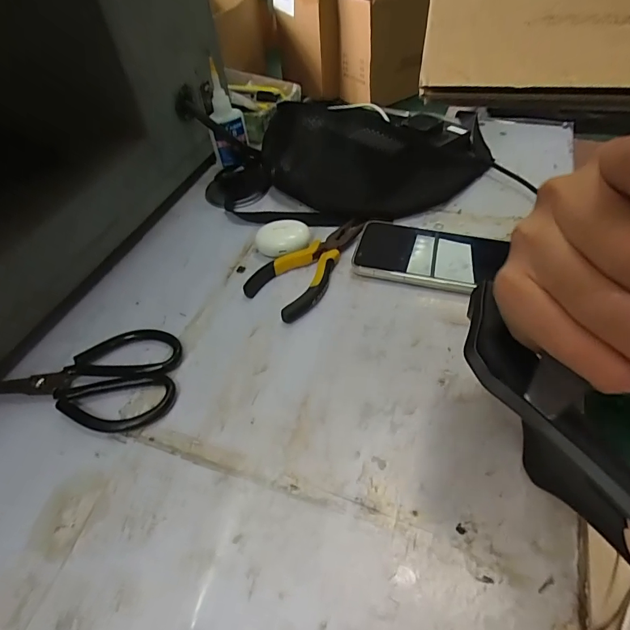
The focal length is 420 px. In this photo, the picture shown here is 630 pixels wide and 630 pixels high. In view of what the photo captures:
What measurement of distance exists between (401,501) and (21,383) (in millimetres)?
327

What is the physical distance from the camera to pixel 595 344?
0.166 metres

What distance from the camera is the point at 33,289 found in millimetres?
407

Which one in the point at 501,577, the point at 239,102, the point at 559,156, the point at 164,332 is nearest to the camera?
the point at 501,577

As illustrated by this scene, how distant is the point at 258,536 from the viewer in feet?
0.908

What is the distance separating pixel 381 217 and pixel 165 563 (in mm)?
379

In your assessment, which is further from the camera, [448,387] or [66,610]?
[448,387]

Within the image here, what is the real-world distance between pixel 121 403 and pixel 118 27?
14.14 inches

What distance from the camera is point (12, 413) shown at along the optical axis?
1.145ft

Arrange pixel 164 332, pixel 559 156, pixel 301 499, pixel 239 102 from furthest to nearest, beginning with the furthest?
pixel 239 102, pixel 559 156, pixel 164 332, pixel 301 499

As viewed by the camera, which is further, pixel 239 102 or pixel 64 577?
pixel 239 102

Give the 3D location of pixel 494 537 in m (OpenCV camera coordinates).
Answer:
(0.113, 0.140, 0.266)

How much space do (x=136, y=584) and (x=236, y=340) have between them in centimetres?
19.7

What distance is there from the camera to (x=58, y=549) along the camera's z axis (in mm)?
280

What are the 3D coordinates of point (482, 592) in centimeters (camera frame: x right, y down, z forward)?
(9.9, 16.3, 24.7)

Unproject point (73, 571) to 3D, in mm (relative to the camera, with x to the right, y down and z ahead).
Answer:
(-155, 165, 271)

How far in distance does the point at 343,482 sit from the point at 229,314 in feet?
0.641

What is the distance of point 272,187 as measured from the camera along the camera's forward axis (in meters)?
0.534

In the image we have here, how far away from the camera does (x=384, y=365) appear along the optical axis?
35.8 cm

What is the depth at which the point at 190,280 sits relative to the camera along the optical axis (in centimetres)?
45.5

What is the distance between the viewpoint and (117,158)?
0.466 meters

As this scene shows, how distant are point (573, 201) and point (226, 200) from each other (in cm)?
42.7
